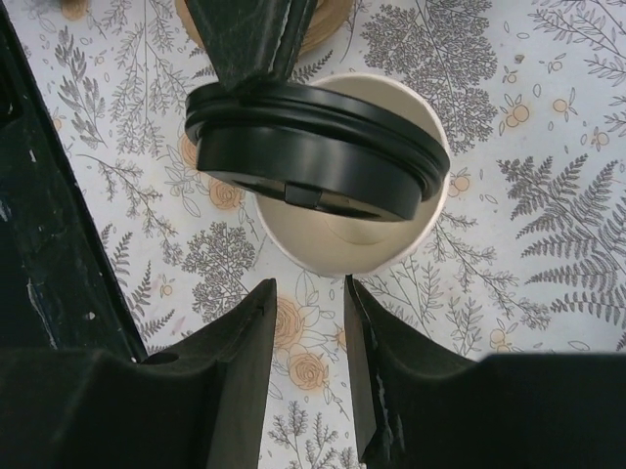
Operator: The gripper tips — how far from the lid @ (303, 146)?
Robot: ~6.7 cm
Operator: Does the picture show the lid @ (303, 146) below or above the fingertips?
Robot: above
